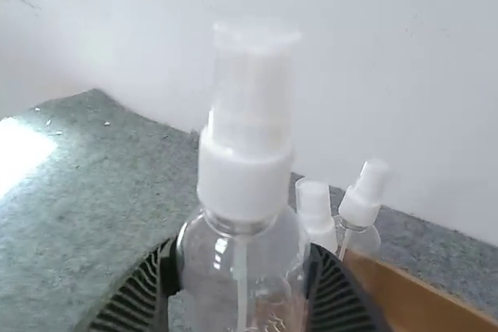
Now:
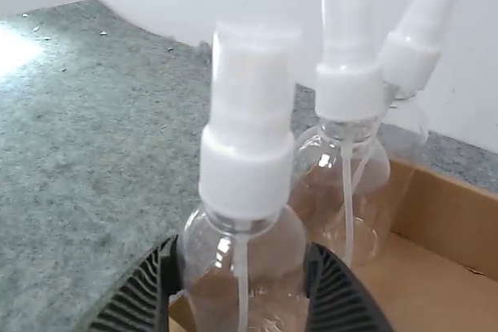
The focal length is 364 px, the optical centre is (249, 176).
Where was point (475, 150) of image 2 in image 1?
[422, 221]
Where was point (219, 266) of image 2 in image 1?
moved
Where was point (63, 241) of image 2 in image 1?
out of view
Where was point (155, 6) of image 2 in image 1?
[151, 97]
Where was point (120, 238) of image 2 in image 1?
hidden
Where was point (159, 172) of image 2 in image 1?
hidden
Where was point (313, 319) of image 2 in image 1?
on the gripper
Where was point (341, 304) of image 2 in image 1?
on the gripper
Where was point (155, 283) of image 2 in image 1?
on the gripper
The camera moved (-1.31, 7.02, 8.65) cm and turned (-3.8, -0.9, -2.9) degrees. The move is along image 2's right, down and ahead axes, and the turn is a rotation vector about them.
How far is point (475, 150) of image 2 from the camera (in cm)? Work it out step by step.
In image 1: (422, 221)
Lens distortion: small
Without the rotation = (422, 221) rotated by (3.8, 0.9, 2.9) degrees = (426, 206)
Parallax in y = 206 - 150 = 56 px
Pixels from centre = 206 - 176 = 30 px
Depth = (focal length · move down - pixels from centre · move ahead) / parallax = (364 · 7.02 - 30 · 8.65) / 56 = (2555.28 - 259.5) / 56 = 2295.78 / 56 = 41.0 cm
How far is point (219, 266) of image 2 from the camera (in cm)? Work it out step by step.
In image 1: it moved, so can't triangulate
Depth by eye ≈ 10.7 cm
